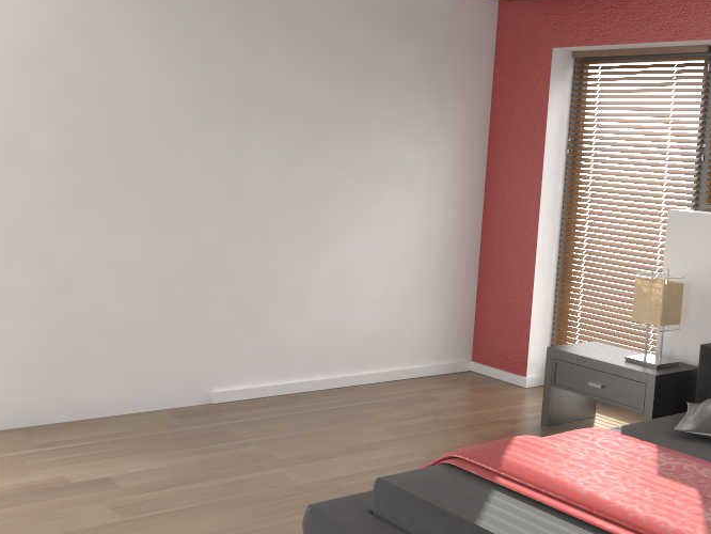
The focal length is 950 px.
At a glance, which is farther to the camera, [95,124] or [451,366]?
[451,366]

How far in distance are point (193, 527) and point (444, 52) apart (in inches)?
134

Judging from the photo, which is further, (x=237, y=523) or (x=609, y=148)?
(x=609, y=148)

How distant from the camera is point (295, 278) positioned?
536 centimetres

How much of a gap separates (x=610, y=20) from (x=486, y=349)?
2222 millimetres

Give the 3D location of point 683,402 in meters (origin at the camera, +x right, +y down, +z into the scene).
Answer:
(1.63, 0.67, 4.63)

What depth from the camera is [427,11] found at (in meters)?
5.66

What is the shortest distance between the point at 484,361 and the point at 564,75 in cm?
191

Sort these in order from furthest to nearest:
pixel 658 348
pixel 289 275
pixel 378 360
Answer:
pixel 378 360 → pixel 289 275 → pixel 658 348

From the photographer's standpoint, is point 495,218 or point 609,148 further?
point 495,218

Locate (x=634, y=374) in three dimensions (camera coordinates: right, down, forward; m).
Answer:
(1.36, 0.53, 4.56)

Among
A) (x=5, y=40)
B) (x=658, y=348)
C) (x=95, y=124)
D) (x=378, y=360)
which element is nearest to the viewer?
(x=5, y=40)

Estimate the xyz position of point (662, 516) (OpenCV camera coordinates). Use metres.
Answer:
(0.92, 0.75, 2.81)

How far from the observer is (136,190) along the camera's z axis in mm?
4737

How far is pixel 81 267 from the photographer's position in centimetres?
463

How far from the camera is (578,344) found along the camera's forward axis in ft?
16.8

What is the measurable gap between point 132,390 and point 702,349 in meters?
2.83

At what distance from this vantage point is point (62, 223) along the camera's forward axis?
4.55 m

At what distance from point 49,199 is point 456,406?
242 centimetres

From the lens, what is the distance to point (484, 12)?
19.5 ft

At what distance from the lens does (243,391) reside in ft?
17.2

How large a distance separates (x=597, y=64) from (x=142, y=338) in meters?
3.10

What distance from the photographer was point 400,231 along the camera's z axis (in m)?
5.77
